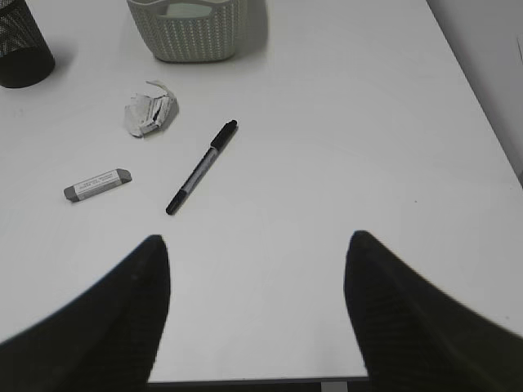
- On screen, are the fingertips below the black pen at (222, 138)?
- Yes.
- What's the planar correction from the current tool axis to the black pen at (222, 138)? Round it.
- Move 3 cm left and 7 cm down.
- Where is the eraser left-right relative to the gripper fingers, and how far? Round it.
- About 14 cm left, I think.
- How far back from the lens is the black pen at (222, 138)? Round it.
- 44 cm.
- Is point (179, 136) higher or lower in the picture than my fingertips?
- Point (179, 136) is higher in the picture.
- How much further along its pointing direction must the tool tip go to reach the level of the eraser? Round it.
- That'd be 28 cm.
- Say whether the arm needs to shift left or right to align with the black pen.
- Easy: left.
